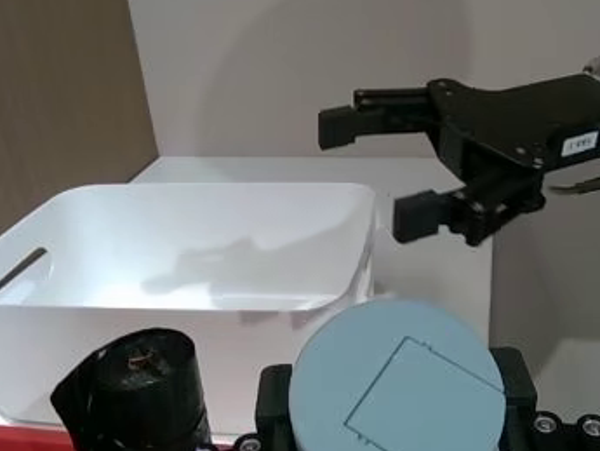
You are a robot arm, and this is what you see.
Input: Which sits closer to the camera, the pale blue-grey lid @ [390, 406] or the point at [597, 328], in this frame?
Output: The pale blue-grey lid @ [390, 406]
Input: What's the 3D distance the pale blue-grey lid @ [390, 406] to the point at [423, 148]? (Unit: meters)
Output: 0.792 meters
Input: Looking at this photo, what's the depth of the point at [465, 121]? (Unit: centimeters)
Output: 30.8 centimeters
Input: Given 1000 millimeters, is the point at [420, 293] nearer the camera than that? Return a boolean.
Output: True
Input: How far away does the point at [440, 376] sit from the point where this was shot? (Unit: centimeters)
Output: 16.2 centimeters
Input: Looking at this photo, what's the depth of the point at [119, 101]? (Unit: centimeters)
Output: 92.5 centimeters
